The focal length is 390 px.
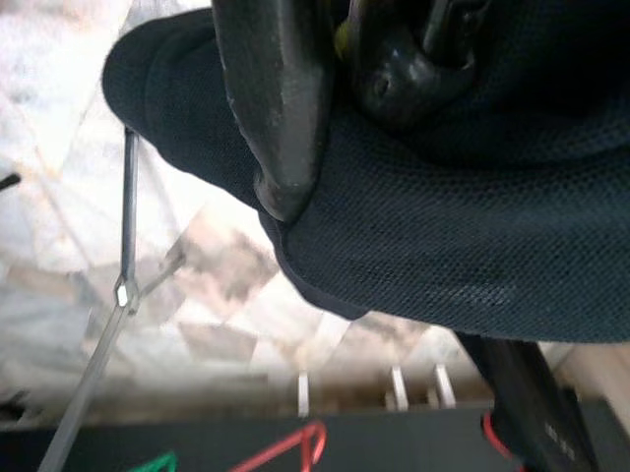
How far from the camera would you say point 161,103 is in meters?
0.12

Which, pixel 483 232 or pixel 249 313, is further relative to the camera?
pixel 249 313

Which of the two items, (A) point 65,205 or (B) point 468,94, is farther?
(A) point 65,205

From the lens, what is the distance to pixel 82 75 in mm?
795

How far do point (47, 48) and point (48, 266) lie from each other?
65.9cm

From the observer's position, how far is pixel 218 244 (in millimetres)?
1126

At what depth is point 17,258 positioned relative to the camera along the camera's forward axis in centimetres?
111.6

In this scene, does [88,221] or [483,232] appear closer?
[483,232]

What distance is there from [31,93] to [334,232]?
997mm

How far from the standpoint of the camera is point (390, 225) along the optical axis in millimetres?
65

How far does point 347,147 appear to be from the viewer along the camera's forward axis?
0.07 meters

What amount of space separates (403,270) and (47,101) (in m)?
1.00

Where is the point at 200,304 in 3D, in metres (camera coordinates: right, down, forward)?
(-0.387, 0.201, 1.316)

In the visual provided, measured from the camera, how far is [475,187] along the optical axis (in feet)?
0.20

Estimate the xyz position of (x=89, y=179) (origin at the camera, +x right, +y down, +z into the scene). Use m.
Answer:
(-0.560, -0.162, 0.961)

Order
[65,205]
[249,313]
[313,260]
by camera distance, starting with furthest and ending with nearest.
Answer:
[249,313], [65,205], [313,260]

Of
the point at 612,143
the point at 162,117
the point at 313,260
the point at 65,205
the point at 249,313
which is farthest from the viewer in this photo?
the point at 249,313

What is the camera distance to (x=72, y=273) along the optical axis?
1.19 metres

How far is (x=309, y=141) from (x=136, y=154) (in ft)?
3.01

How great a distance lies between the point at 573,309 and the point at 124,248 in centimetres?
85.5

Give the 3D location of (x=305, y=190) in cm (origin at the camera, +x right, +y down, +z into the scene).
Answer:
(-0.2, -1.0, 7.2)

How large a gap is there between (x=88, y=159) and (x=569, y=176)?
3.472 ft

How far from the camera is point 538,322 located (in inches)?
2.61
